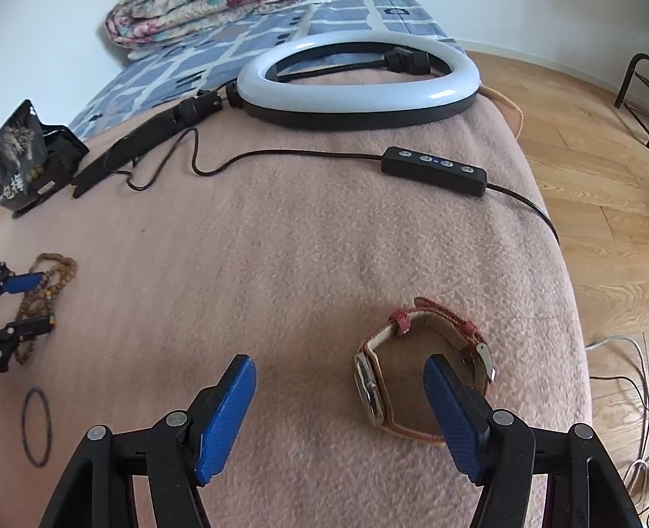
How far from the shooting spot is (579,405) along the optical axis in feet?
0.331

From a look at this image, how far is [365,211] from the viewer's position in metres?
0.174

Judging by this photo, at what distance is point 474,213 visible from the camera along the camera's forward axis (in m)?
0.162

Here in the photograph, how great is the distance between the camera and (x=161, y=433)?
0.064 meters

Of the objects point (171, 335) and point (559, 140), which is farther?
point (559, 140)

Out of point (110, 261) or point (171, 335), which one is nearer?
point (171, 335)

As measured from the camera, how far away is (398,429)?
0.109m

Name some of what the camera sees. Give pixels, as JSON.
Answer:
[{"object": "necklace", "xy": [45, 292]}, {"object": "red-strapped wristwatch", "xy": [419, 371]}, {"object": "ring light", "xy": [360, 85]}, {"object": "bangle", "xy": [37, 427]}]

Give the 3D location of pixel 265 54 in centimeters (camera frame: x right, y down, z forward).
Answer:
(-7.3, -25.1, 28.9)

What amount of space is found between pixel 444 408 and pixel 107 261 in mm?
248

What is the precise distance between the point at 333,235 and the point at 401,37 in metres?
0.325

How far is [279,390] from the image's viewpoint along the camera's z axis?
129mm

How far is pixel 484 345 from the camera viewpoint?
0.349 feet

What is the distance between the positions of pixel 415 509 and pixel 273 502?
63mm

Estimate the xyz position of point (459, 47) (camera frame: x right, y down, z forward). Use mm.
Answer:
(190, -322, 319)

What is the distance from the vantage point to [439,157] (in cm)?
17.9

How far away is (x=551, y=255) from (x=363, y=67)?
0.863ft

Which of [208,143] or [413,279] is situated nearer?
[413,279]
